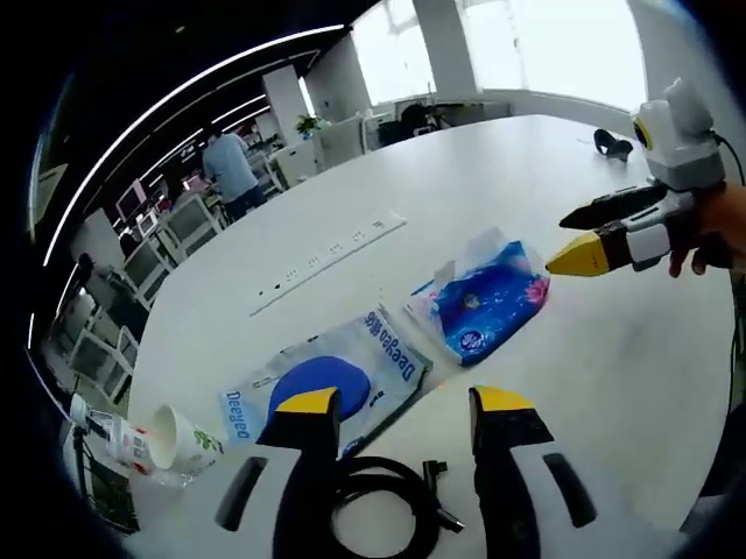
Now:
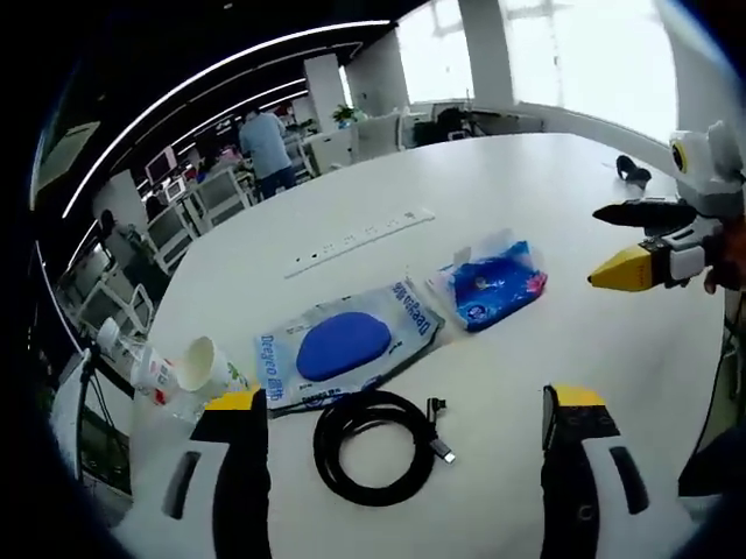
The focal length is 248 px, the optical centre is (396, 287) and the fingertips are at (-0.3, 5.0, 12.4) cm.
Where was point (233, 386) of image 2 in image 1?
[207, 456]
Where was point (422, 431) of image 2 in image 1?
[421, 501]
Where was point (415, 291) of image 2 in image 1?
[392, 323]
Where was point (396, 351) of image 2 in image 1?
[378, 403]
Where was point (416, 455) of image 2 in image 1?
[418, 527]
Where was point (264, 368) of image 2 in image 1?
[234, 432]
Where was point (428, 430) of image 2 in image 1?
[428, 499]
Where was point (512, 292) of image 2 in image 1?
[510, 307]
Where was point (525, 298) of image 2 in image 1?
[526, 312]
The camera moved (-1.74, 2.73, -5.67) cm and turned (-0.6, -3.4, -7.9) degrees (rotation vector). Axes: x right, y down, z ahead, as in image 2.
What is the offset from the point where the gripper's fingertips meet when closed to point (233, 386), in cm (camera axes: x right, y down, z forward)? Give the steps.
Same point in image 1: (207, 456)
Lens distortion: too large to triangulate
Depth ≈ 20.6 cm
Right of the camera ≈ -17.4 cm
Down from the camera ≈ 10.5 cm
From the fingertips = (right, down, depth) − fingertips = (-17.4, 10.5, 20.6) − (-0.3, 5.0, 12.4) = (-17.1, 5.5, 8.2) cm
Between the fingers? no
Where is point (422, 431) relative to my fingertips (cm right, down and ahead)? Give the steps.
Same point in image 1: (421, 501)
Lens distortion: too large to triangulate
Depth ≈ 18.0 cm
Right of the camera ≈ 2.1 cm
Down from the camera ≈ 12.0 cm
From the fingertips = (right, down, depth) − fingertips = (2.1, 12.0, 18.0) − (-0.3, 5.0, 12.4) = (2.4, 7.0, 5.6) cm
Between the fingers? no
